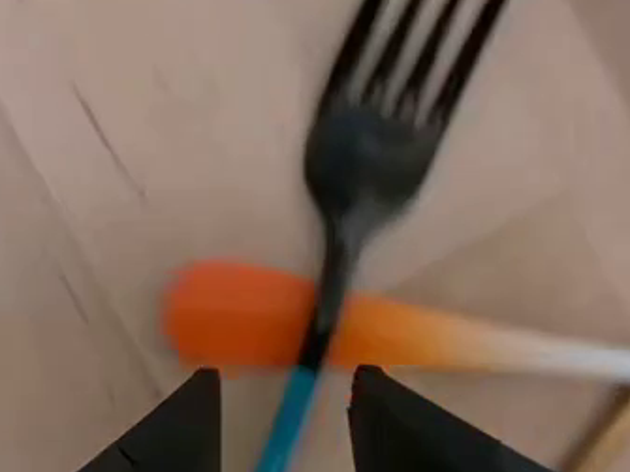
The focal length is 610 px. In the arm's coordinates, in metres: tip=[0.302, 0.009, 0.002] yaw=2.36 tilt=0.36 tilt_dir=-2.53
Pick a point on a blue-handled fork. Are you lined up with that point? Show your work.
Blue-handled fork: pixel (337, 271)
Where the gripper would land: (283, 379)
Gap right in the picture: about 0.011 m
Gap up in the picture: about 0.021 m
Picture right, in the arm's axes = (cos(yaw), sin(yaw)) = (cos(2.36), sin(2.36)) = (-0.710, 0.704)
Picture up, in the arm's axes = (-sin(yaw), cos(yaw)) = (-0.704, -0.710)
Move = gap right * picture right + gap up * picture up = 0.011 * (-0.710, 0.704) + 0.021 * (-0.704, -0.710) = (-0.023, -0.007) m
New position = tip + move = (0.302, 0.009) + (-0.023, -0.007) = (0.279, 0.002) m
Distance to move = sqrt((-0.023)^2 + (-0.007)^2) = 0.024 m
Lined up (within 0.02 m)? 0.024 >= 0.02, so no
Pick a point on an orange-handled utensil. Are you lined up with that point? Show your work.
Orange-handled utensil: pixel (390, 328)
Where the gripper would land: (283, 379)
Gap right in the picture: about 0.021 m
Gap up in the picture: about 0.010 m
Picture right, in the arm's axes = (cos(yaw), sin(yaw)) = (cos(2.36), sin(2.36)) = (-0.710, 0.704)
Picture up, in the arm's axes = (-sin(yaw), cos(yaw)) = (-0.704, -0.710)
Move = gap right * picture right + gap up * picture up = 0.021 * (-0.710, 0.704) + 0.010 * (-0.704, -0.710) = (-0.022, 0.008) m
New position = tip + move = (0.302, 0.009) + (-0.022, 0.008) = (0.280, 0.017) m
Distance to move = sqrt((-0.022)^2 + 0.008^2) = 0.023 m
Lined up (within 0.02 m)? 0.023 >= 0.02, so no
